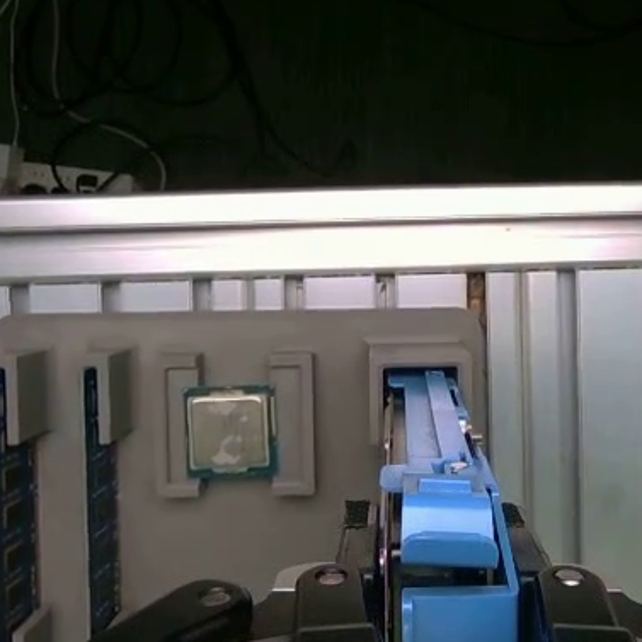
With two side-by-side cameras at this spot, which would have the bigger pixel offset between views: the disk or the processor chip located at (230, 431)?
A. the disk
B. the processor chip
A. the disk
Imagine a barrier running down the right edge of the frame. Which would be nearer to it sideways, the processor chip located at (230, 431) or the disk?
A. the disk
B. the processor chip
A. the disk
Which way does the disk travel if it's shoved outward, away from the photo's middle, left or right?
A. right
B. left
A. right
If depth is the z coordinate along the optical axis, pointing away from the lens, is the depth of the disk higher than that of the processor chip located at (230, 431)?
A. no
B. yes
A. no
